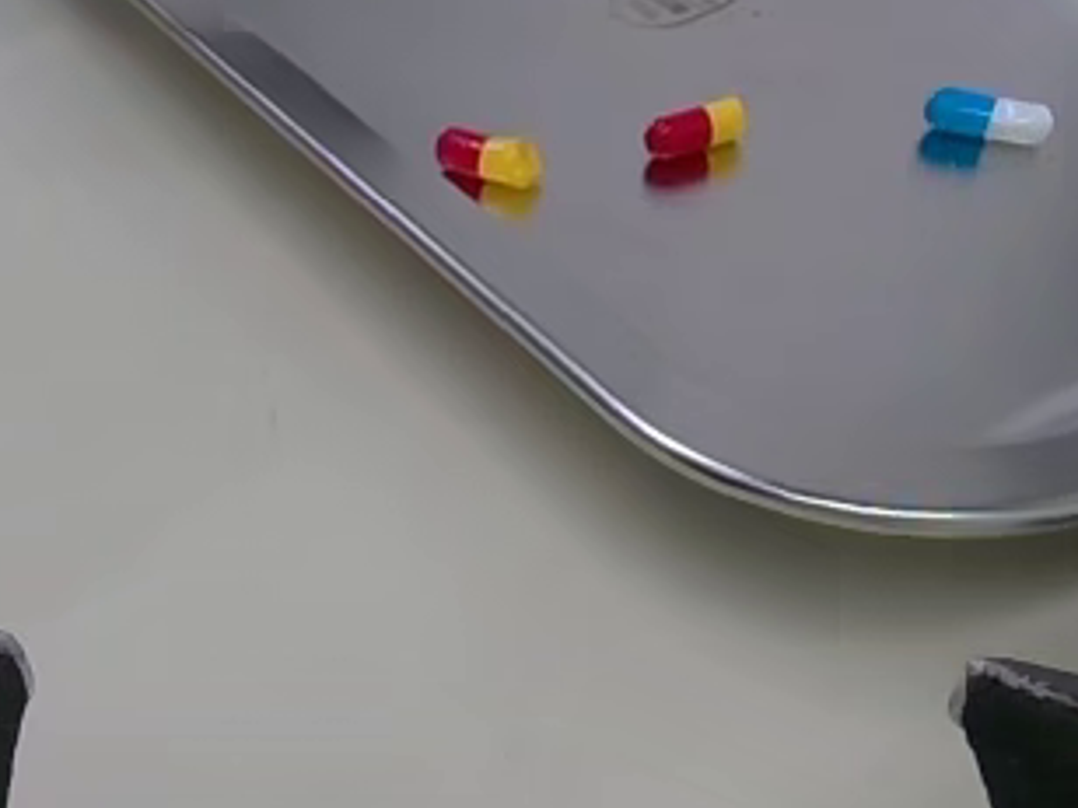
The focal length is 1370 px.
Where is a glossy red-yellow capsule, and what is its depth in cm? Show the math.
Pixel: (708, 127)
Edge pixels: (645, 145), (742, 115)
Apparent size = √((742 - 645)² + (145 - 115)²) = 102 px
Real size ≈ 1.8 cm
Distance = focal length × real size / apparent size = 1370 × 1.8 / 102 = 24.2 cm
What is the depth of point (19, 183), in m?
0.262
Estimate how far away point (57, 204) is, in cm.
25.6
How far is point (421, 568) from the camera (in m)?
0.185
